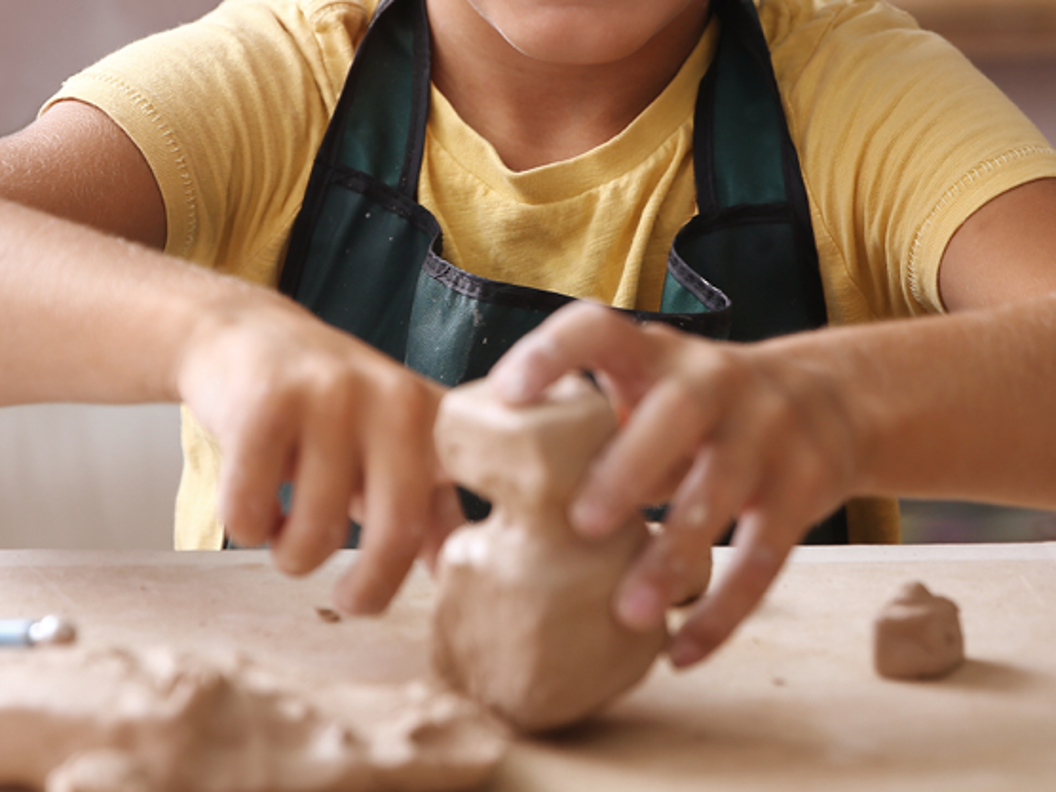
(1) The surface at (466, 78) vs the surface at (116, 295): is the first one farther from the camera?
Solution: yes
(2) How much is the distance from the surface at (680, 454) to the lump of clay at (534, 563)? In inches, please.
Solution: about 1.8 inches
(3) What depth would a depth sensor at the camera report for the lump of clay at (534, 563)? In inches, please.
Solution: about 21.4 inches
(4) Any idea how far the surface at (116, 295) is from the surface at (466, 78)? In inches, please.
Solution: about 11.4 inches
